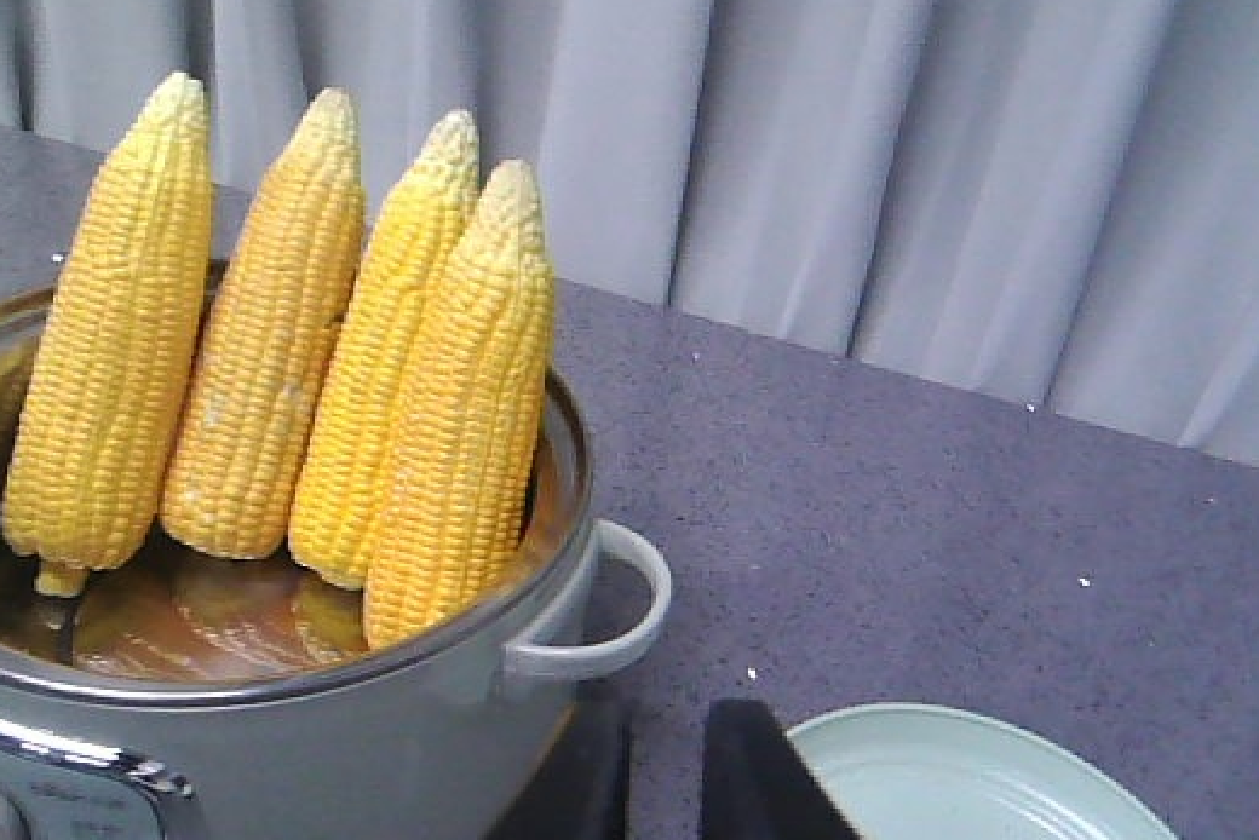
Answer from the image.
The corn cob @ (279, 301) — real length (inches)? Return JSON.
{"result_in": 7.0}
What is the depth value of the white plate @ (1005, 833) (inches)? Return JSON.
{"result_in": 18.4}
